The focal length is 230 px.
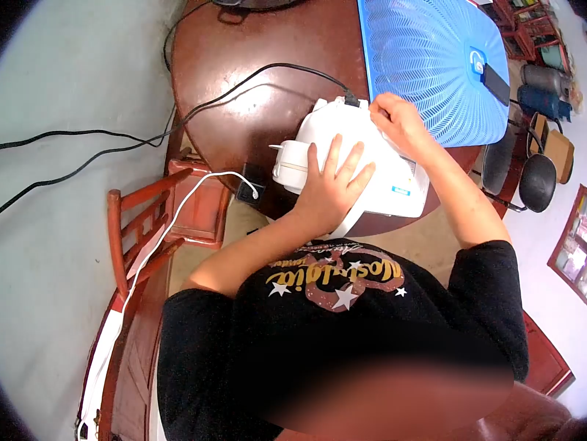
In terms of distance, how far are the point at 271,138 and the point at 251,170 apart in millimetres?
99

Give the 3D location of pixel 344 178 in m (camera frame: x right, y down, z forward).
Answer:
(0.077, -0.064, 0.332)

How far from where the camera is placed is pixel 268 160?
1.881ft

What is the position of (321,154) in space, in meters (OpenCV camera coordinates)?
(0.044, -0.106, 0.348)

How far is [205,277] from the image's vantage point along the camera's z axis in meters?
0.296

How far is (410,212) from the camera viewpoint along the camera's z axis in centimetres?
39.6

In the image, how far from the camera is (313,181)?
340 mm

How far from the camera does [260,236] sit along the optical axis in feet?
1.087

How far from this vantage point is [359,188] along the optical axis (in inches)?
13.18

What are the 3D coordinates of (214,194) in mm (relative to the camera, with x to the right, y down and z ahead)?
(-330, -109, 893)

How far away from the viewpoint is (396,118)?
27.8 centimetres

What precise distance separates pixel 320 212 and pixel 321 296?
135 mm

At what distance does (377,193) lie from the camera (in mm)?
354

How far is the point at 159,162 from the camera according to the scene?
2.514ft
